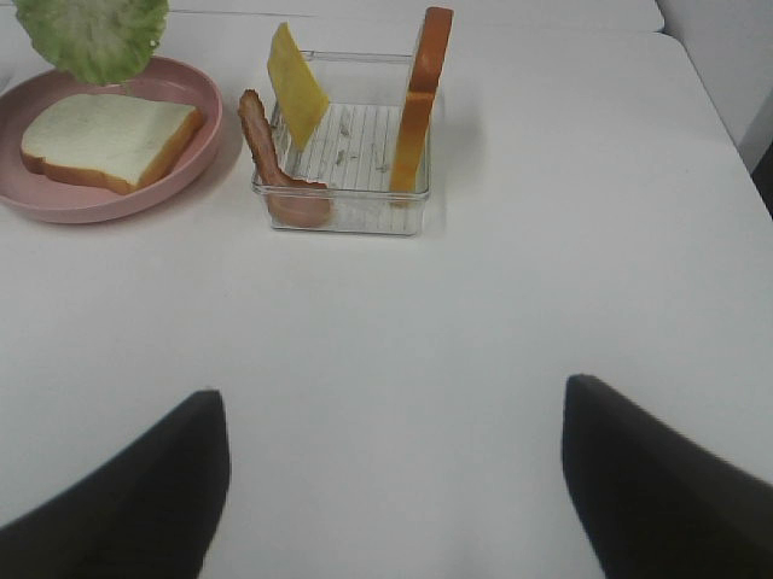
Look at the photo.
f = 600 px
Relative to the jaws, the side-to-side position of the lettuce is 203 mm to the left.
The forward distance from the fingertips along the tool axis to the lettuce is 387 mm.
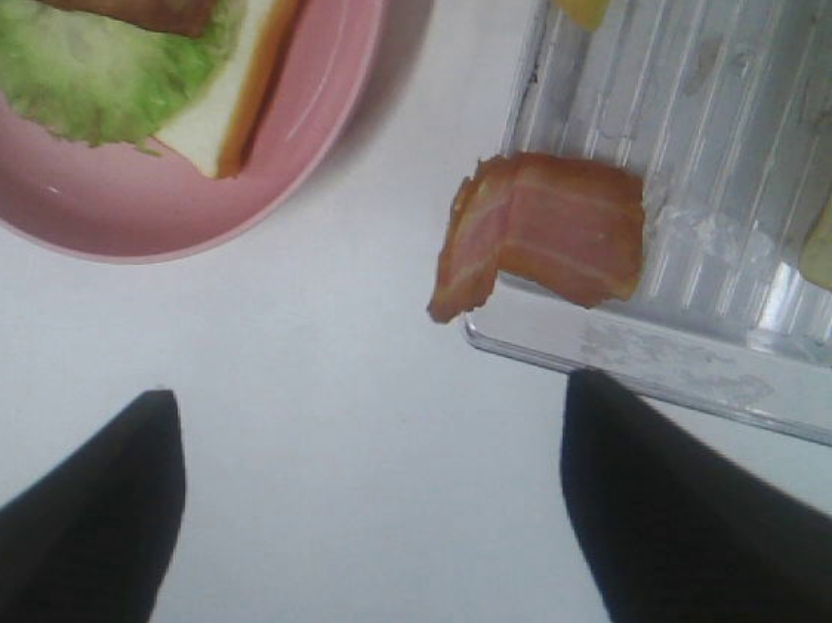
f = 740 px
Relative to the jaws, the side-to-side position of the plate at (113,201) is 94 mm to the left.
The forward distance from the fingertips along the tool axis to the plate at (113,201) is 183 mm.
